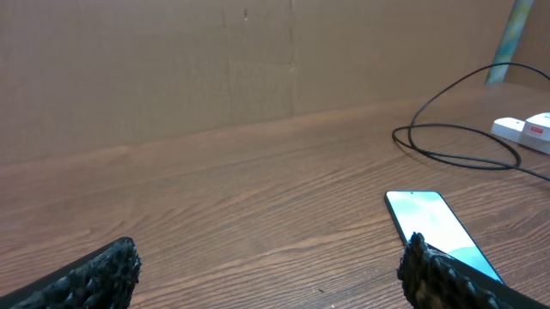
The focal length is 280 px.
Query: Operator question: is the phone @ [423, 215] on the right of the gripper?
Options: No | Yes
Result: Yes
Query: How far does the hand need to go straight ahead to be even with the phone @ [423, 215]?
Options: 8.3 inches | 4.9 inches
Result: 8.3 inches
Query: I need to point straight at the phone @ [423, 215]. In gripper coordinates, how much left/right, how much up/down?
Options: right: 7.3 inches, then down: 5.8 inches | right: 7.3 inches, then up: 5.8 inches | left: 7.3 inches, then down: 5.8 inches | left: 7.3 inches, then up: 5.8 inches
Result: right: 7.3 inches, then down: 5.8 inches
